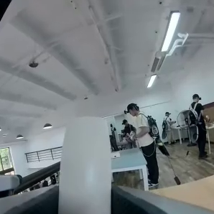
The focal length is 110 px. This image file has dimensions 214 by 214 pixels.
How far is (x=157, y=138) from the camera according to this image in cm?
194.6

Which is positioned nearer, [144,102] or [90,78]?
[90,78]

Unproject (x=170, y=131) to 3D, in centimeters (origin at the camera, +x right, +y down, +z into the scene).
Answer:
(311.5, 102.1, 497.2)

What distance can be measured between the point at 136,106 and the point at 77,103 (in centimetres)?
493.0

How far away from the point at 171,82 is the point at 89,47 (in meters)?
4.44

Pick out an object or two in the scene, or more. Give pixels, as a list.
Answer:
- handset (85, 189)

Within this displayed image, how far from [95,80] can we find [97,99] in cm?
169.9

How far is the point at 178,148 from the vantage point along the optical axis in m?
3.72

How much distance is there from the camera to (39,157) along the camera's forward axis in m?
5.25

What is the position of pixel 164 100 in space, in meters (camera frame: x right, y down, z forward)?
(3.023, -0.446, 5.652)

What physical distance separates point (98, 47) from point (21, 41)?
2.00m

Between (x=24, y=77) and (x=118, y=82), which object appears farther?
(x=118, y=82)

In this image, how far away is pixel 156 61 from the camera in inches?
121.50

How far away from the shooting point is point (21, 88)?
11.804 ft

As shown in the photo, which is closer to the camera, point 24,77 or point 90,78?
point 24,77

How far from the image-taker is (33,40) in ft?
6.68

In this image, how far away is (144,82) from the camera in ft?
19.77

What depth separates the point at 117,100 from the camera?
6261 millimetres
